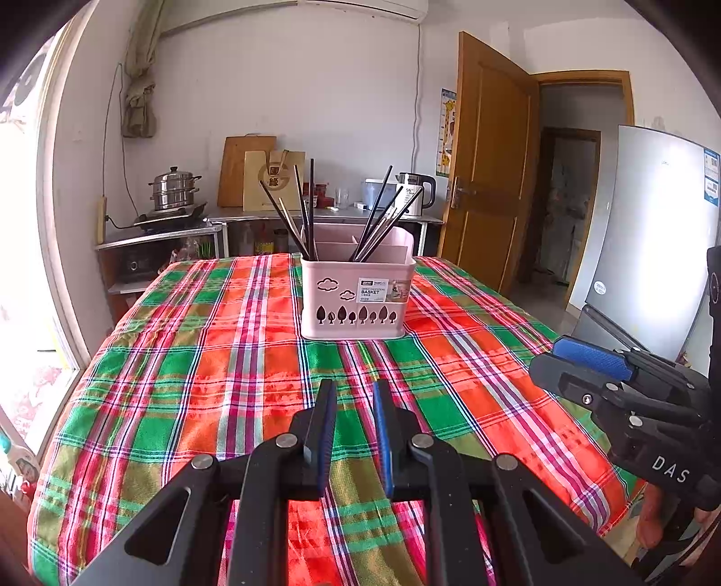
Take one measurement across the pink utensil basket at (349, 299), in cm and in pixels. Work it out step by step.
Physical size ≈ 13.8 cm
Edges: (302, 282), (410, 282)
Apparent size = 410 - 302 = 108 px
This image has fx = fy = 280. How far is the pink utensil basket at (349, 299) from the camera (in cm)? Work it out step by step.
Depth = focal length × physical size / apparent size = 280 × 13.8 / 108 = 35.8 cm
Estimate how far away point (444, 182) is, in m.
1.731
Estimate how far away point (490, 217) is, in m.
1.501
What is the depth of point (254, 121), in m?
1.247
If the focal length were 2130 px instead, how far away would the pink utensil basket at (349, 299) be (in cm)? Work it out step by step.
Depth = focal length × physical size / apparent size = 2130 × 13.8 / 108 = 272.2 cm
